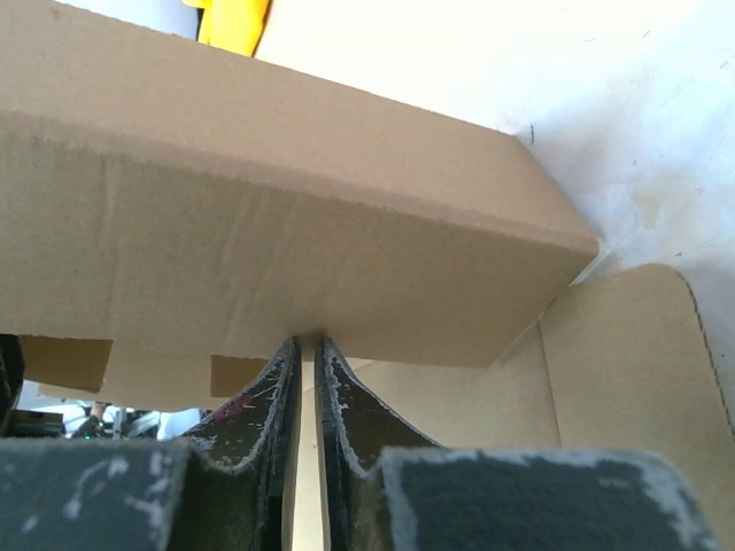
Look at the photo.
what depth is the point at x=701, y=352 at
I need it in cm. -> Maybe 12.6cm.
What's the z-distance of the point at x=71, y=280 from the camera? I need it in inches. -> I'd say 4.1in.
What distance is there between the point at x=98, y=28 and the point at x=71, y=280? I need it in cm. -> ~6.0cm
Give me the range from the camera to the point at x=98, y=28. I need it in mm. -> About 111mm from the camera.
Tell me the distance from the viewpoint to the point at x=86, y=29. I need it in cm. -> 10.9cm from the camera.
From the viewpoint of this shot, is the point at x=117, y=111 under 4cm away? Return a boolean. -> False
